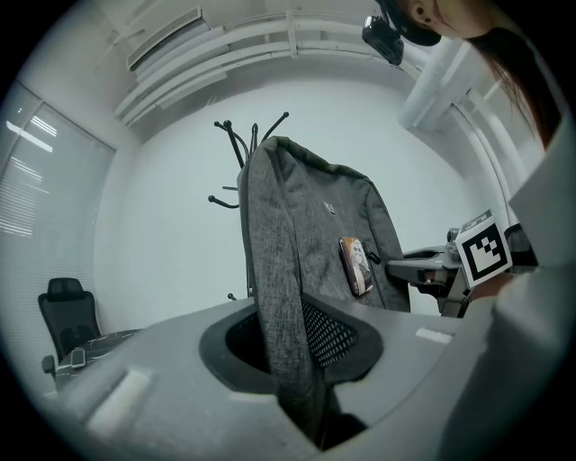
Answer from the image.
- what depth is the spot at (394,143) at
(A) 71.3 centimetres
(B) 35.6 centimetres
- A
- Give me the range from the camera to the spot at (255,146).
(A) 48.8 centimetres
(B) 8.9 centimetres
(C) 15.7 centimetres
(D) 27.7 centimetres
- A
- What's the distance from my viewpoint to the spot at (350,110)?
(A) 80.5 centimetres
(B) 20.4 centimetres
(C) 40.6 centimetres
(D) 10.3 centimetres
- A
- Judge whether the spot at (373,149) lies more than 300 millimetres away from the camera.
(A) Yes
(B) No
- A
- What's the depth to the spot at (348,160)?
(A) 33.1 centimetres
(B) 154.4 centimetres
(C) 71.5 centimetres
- C
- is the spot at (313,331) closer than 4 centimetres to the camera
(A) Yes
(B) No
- B
